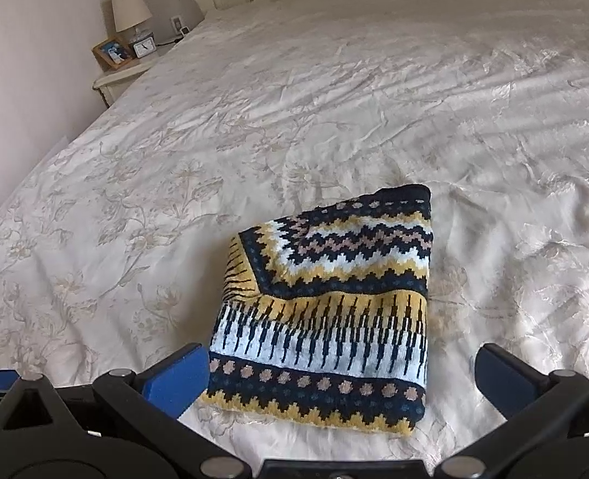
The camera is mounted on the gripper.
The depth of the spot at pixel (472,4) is 1.001 m.
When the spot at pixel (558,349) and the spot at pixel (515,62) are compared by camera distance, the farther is the spot at pixel (515,62).
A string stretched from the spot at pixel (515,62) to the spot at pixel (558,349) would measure 0.651 m.
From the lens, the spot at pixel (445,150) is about 0.525 m away.
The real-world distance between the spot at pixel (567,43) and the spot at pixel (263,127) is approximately 0.735 m.
